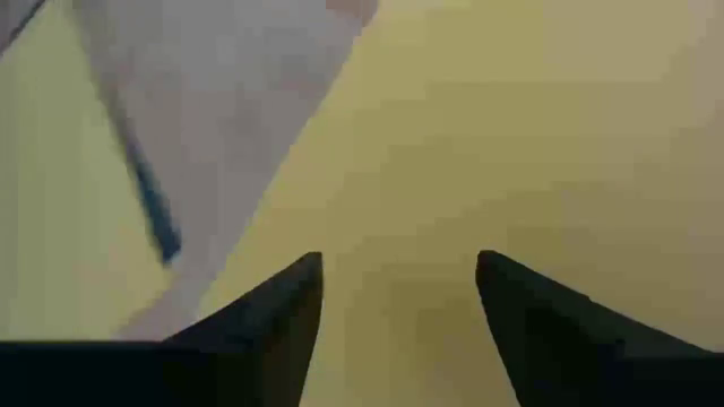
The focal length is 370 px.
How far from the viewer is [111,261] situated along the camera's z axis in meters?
0.195

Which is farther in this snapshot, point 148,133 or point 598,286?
point 148,133

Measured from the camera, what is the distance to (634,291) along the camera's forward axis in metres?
0.110

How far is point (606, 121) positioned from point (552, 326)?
83 millimetres

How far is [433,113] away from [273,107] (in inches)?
2.95

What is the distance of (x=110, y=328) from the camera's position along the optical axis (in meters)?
0.188

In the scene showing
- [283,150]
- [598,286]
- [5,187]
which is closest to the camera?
[598,286]

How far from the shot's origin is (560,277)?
0.387 feet

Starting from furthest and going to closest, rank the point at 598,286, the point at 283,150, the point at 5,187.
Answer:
1. the point at 5,187
2. the point at 283,150
3. the point at 598,286

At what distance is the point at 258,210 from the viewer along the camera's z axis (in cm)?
16.4

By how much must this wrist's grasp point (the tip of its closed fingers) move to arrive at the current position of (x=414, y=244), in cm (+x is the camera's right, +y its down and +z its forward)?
(0.9, -0.4, 2.7)

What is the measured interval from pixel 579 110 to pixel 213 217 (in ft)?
0.517

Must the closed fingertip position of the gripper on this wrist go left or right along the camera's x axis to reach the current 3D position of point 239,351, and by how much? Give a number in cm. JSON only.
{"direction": "left", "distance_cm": 2.9}

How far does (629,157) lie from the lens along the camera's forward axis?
11.6 centimetres

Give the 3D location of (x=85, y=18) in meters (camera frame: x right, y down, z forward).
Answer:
(-0.179, -0.121, 0.234)

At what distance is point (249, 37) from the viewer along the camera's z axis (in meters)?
0.181

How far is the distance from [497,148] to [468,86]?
2.7 cm

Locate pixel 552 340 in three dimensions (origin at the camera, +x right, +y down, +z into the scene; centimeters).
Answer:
(3.7, 2.6, 7.0)

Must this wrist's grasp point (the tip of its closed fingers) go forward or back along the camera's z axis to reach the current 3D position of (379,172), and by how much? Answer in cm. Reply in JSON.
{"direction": "forward", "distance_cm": 3.7}

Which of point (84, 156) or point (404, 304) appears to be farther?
point (84, 156)

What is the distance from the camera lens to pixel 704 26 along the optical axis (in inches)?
4.47

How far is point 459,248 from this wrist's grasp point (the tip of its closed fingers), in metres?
0.032

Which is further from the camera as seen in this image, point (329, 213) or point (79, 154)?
point (79, 154)

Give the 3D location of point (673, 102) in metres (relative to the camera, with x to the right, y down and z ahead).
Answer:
(0.098, -0.032, 0.114)

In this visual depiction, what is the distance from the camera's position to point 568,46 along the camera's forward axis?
12.7 centimetres

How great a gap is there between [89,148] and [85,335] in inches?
4.17

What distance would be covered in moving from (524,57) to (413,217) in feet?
0.232
